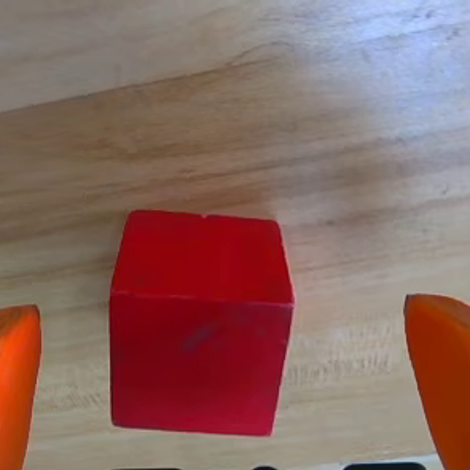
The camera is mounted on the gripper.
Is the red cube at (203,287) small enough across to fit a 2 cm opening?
no

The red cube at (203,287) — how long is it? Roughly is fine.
5 cm

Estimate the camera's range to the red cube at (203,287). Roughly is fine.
13 cm

